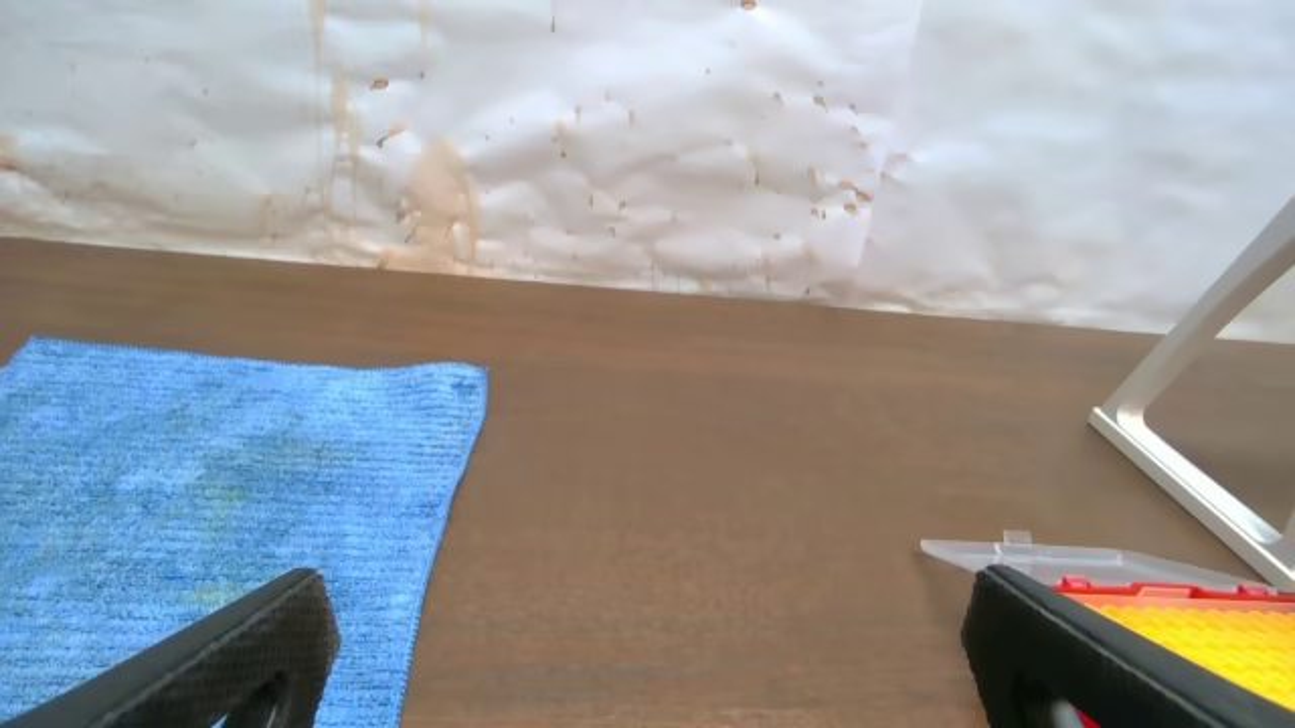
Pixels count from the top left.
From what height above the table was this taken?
The camera is at 24.9 centimetres.

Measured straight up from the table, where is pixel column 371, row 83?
It's 15.7 centimetres up.

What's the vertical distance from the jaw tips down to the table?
The drop is 17.0 centimetres.

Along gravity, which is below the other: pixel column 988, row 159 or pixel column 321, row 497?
Pixel column 321, row 497 is lower.

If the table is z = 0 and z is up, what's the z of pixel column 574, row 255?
Its height is 2.6 centimetres.

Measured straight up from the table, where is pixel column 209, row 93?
Its height is 13.7 centimetres.

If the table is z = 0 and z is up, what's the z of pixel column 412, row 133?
It's 12.1 centimetres up.

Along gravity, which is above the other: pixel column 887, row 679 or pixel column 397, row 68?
Pixel column 397, row 68 is higher.

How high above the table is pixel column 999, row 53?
It's 23.5 centimetres up.

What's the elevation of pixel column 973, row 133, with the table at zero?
Its height is 16.9 centimetres.

